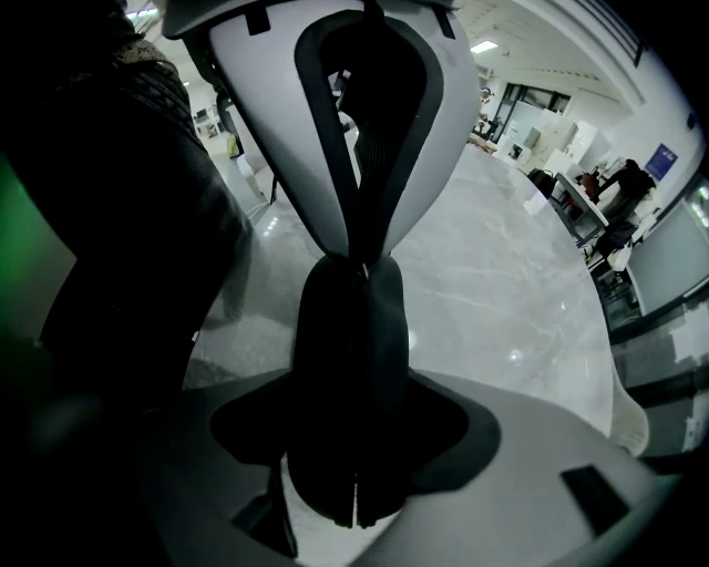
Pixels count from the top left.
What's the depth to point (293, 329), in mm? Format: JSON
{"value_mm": 127}
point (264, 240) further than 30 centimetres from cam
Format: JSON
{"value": false}
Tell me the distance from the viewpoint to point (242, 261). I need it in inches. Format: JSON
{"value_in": 6.1}
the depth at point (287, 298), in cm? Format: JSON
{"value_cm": 13.9}
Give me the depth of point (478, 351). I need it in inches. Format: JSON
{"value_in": 4.8}
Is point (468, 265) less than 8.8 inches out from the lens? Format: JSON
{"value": true}
